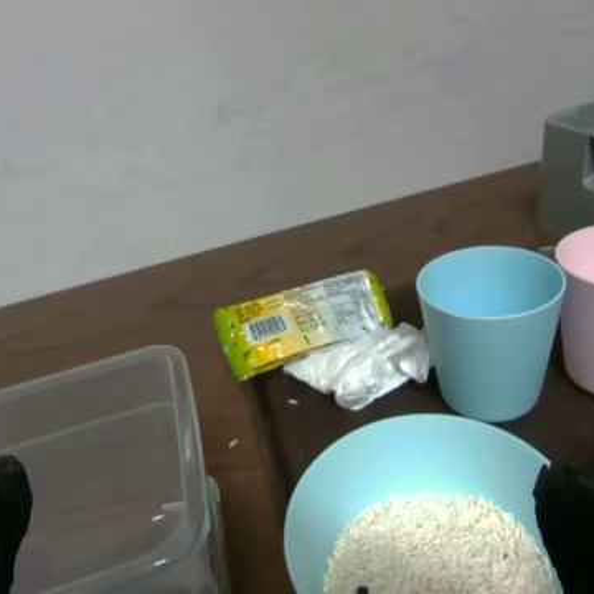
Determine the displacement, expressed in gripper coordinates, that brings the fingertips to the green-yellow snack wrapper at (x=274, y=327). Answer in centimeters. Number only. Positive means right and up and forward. [-1.0, -11.4, 26.1]
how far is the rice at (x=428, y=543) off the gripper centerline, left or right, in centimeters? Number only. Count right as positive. 6.4
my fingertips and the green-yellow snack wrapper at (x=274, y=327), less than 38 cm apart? Yep
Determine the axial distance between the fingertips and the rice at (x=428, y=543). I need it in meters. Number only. 0.097
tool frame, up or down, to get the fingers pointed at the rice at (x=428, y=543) down
